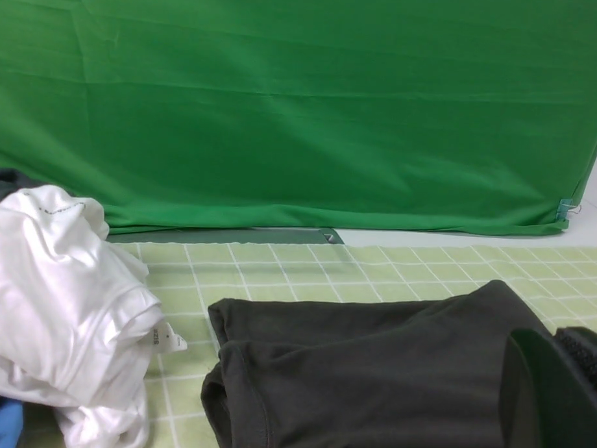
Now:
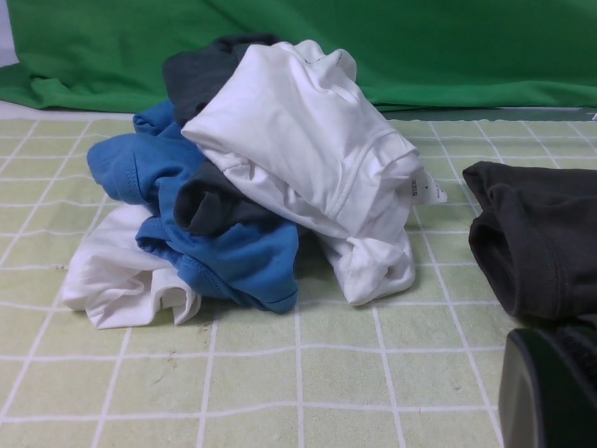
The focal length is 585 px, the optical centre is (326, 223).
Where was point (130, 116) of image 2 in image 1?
out of view
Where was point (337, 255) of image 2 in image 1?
[68, 422]
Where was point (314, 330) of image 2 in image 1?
out of view
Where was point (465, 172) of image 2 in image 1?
[210, 308]
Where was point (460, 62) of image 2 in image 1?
[215, 185]
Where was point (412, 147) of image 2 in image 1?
[153, 301]
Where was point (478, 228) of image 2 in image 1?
[209, 384]
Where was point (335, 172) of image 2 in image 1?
[66, 345]
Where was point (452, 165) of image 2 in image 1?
[201, 296]
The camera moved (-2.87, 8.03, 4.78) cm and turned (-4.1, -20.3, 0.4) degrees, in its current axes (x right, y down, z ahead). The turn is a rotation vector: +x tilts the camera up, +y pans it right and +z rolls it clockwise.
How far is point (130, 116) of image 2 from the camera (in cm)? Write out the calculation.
Match in image 1: out of view, so can't triangulate
Estimated depth ≈ 57.8 cm
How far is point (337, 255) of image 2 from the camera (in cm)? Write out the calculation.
Match in image 1: (68, 422)
Lens distortion: small
Corrected for the turn = (68, 422) rotated by (4.1, 20.3, -0.4) degrees = (294, 363)
Disparity in y = 363 − 255 = 108 px
Pixels from centre = 363 − 223 = 140 px
Depth = (focal length × move down − pixels from centre × move ahead) ÷ disparity = (585 × 8.03 − 140 × 4.78) ÷ 108 = (4697.55 − 669.2) ÷ 108 = 4028.35 ÷ 108 = 37.3 cm
